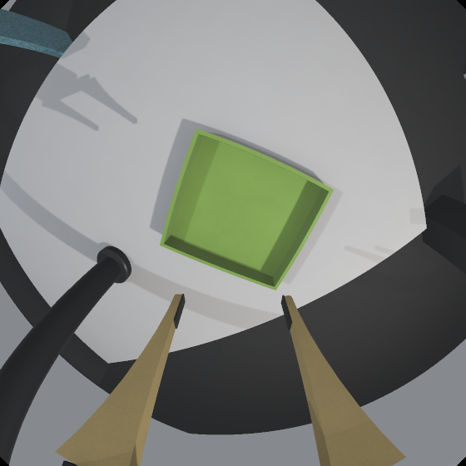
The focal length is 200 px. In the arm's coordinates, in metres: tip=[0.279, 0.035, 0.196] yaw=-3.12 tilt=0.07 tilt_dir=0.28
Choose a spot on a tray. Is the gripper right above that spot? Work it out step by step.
Tray: at (241, 210)
Going straight down, the gripper lands at: (243, 207)
Error right in the image ≈ -0.003 m
Error up in the image ≈ -0.006 m
Image right, in the arm's axes = (cos(yaw), sin(yaw)) = (cos(-3.12), sin(-3.12)) = (-1.000, -0.022)
Image up, in the arm's axes = (-sin(yaw), cos(yaw)) = (0.022, -1.000)
Move = error right × image right + error up × image up = -0.003 × (-1.000, -0.022) + (-0.006) × (0.022, -1.000) = (0.003, 0.006) m
Goal = tip + move = (0.279, 0.035) + (0.003, 0.006) = (0.282, 0.041) m
Distance to move = √(0.003² + 0.006²) = 0.007 m
Lined up (within 0.02 m)? 0.007 < 0.02, so yes
